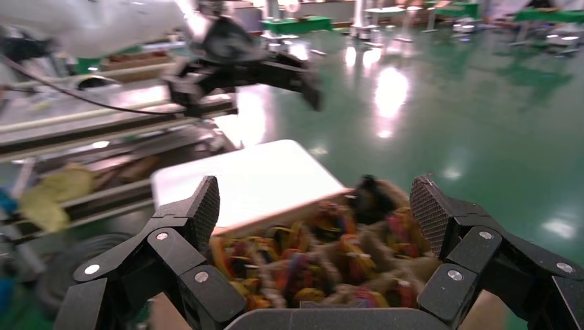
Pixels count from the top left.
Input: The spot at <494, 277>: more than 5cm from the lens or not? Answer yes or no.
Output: Yes
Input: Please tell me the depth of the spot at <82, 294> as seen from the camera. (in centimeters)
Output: 7.5cm
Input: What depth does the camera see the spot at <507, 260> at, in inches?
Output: 3.7in
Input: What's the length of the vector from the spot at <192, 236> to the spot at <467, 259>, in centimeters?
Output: 9.3cm
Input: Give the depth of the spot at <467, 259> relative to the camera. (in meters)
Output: 0.086m
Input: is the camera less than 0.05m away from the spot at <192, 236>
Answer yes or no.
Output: No
